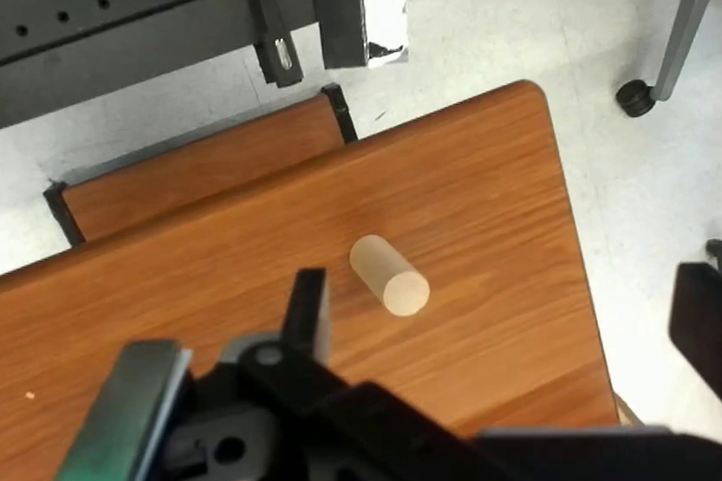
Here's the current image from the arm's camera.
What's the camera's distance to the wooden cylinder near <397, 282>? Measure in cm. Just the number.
40.9
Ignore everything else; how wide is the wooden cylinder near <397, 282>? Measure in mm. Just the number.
30
